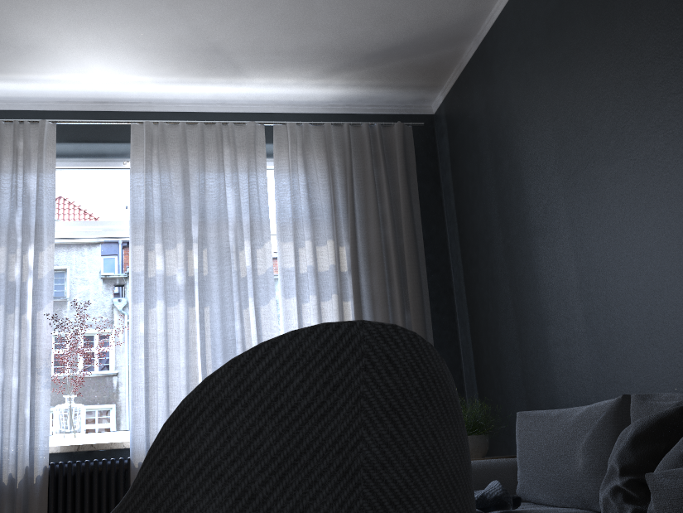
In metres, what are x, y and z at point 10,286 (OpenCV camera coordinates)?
(-1.89, 0.17, 4.13)

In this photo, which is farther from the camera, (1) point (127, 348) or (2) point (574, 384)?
(1) point (127, 348)

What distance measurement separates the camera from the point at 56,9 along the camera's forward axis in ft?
12.5

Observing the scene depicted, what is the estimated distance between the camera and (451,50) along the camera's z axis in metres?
4.51

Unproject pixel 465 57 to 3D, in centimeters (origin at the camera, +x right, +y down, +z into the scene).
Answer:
(76, -122, 456)

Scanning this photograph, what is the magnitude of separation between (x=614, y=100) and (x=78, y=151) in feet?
11.0

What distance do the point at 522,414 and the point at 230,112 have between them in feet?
9.36

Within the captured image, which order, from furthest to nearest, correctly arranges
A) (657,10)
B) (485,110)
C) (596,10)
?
(485,110) → (596,10) → (657,10)

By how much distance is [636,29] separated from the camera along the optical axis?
285 cm

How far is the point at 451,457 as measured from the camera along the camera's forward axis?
973 millimetres

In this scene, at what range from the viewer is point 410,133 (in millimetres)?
4923

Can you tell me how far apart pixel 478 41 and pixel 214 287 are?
2137 mm

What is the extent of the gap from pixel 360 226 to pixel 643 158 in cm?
214

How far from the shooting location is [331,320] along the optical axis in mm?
4440

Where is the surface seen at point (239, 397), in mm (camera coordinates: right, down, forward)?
(-118, 163, 844)

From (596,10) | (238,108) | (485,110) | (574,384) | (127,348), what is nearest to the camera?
(596,10)

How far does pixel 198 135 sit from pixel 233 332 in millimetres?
1290

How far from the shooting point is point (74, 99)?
4688mm

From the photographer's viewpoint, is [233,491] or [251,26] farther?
[251,26]

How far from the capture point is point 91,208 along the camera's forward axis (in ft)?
15.7

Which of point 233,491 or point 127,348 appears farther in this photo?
point 127,348

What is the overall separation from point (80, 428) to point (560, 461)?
279 centimetres

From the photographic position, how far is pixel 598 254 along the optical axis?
313cm
